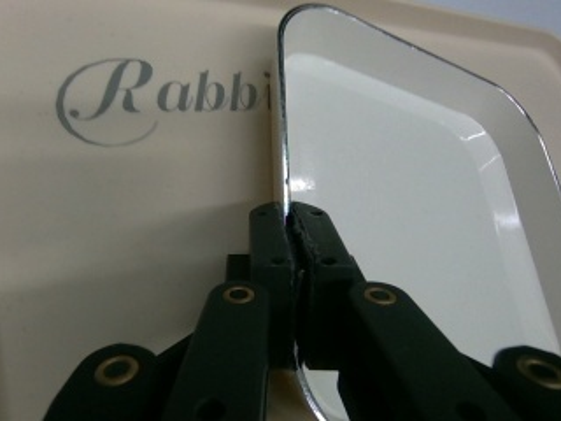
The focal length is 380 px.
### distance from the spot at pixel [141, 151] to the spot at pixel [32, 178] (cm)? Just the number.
3.2

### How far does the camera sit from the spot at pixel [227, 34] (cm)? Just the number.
15.4

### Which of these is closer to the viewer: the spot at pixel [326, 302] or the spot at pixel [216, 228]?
spot at pixel [326, 302]

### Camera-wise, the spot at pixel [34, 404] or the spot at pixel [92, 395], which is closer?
spot at pixel [92, 395]

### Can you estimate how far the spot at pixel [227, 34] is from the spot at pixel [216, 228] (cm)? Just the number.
8.4

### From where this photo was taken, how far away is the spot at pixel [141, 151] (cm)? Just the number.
11.9

